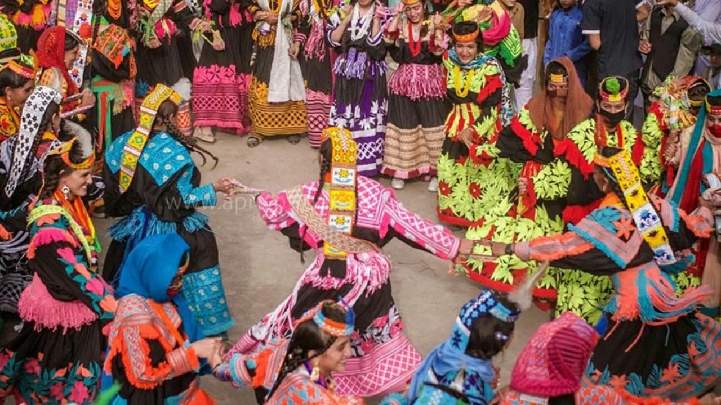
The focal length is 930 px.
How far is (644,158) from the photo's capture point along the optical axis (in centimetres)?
636

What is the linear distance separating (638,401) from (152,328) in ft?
7.25

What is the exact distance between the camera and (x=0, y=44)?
7340mm

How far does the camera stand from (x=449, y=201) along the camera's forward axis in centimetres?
775

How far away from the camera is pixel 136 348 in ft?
14.1

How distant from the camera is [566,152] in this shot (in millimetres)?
6113

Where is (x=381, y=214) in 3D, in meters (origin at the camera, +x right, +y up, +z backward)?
(0.11, -0.06, -4.93)

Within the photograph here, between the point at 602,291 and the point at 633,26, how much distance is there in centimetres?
355

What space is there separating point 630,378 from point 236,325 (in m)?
2.72

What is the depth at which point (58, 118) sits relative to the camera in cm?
623

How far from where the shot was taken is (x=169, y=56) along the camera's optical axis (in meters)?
9.40

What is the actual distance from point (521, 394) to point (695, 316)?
74.2 inches

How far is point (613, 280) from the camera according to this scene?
16.7 feet

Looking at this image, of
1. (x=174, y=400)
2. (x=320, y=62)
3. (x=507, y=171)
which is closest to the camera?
(x=174, y=400)

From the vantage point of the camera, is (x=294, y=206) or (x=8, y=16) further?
(x=8, y=16)

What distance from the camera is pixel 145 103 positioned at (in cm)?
574

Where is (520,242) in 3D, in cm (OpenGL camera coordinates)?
(88, -22, -513)

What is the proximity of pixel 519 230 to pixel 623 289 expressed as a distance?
1.55 m

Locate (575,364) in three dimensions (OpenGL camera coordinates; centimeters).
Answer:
(85, -64, -370)

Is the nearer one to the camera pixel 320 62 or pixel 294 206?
pixel 294 206

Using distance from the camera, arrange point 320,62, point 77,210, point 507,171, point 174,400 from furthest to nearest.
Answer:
point 320,62, point 507,171, point 77,210, point 174,400

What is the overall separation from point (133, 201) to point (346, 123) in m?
3.10

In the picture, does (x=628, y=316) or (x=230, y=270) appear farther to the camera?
(x=230, y=270)
